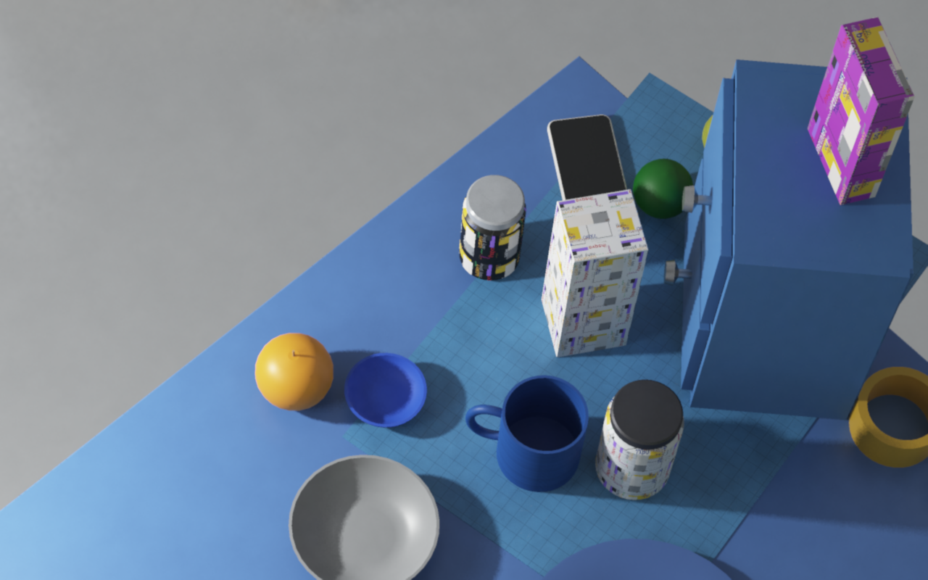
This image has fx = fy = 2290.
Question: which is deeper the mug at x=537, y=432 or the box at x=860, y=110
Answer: mug

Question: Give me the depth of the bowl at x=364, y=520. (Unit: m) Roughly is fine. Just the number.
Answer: 2.4

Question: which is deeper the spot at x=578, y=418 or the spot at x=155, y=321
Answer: spot at x=155, y=321

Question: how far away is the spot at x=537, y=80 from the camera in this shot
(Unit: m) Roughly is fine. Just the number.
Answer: 3.4

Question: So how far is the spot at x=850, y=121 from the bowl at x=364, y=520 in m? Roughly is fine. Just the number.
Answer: 0.7

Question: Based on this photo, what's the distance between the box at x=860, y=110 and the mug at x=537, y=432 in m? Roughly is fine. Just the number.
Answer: 0.5

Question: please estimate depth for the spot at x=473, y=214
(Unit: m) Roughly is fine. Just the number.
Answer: 2.4

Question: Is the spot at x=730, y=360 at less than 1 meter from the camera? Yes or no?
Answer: no

